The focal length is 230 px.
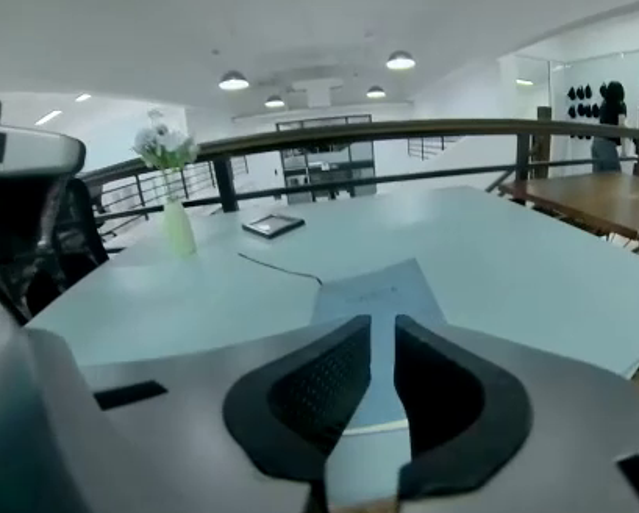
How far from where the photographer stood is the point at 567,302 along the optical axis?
20.3cm

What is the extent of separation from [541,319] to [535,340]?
37mm

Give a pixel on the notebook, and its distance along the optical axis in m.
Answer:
(375, 290), 0.344 m

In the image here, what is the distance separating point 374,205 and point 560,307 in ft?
1.86

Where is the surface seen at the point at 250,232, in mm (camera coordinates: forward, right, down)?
(664, -189, -62)

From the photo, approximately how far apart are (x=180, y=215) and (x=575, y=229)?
0.91m

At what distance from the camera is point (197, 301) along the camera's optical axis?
1.315 ft

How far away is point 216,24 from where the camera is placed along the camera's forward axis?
9.392ft

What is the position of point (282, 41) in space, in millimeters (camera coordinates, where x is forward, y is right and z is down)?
(3658, -1031, -4162)

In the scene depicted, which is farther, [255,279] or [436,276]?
[255,279]

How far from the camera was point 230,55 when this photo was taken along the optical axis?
393.1 centimetres

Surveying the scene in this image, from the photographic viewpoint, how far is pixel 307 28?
127.81 inches

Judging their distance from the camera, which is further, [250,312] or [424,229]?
[424,229]

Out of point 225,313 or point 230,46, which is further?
point 230,46

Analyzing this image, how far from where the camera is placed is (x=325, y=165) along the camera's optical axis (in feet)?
23.80

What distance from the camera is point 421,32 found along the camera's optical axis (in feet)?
9.77

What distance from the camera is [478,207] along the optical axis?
0.55m

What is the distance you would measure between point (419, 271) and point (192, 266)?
46.4 centimetres
